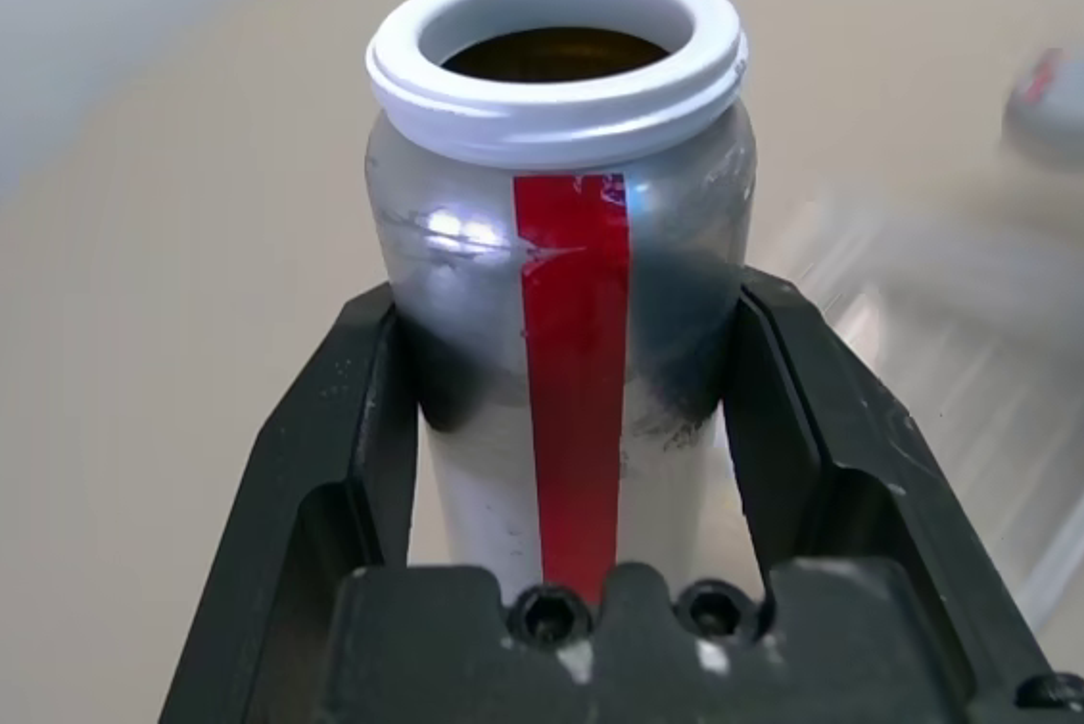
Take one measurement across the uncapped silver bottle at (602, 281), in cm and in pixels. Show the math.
Physical size ≈ 4.3 cm
Endpoints: (392, 281), (739, 281)
Apparent size = 739 − 392 = 347 px
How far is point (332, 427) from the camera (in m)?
0.083
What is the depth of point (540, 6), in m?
0.100
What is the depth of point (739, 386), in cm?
10.1
